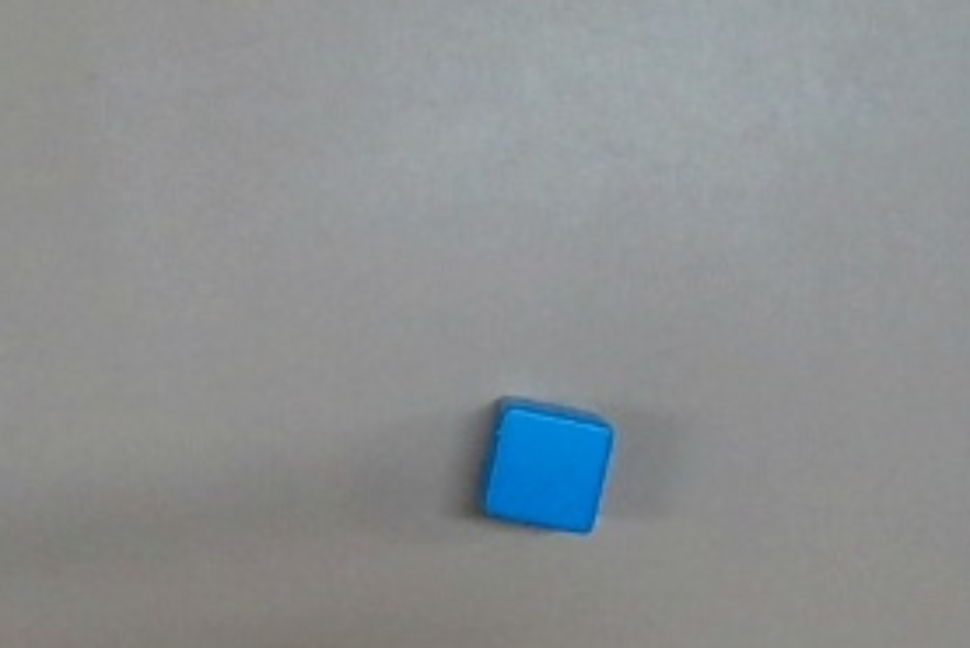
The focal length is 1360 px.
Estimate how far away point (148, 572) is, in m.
0.65
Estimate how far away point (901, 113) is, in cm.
62.0
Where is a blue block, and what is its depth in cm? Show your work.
Pixel: (548, 453)
Edges: (538, 527), (560, 406)
Apparent size = sqrt((560 - 538)**2 + (527 - 406)**2) = 123 px
Actual size ~ 5.4 cm
Distance = focal length * actual size / apparent size = 1360 * 5.4 / 123 = 59.7 cm
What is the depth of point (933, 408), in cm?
64.4
